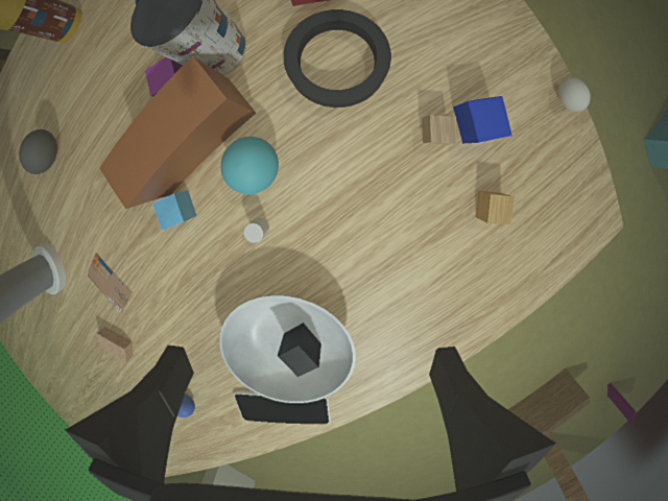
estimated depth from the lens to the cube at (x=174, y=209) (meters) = 0.27
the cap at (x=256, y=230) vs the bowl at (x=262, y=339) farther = bowl
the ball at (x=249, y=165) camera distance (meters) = 0.24
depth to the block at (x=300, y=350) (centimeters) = 30
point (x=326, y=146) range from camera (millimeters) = 283
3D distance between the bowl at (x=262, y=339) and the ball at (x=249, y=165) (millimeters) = 222
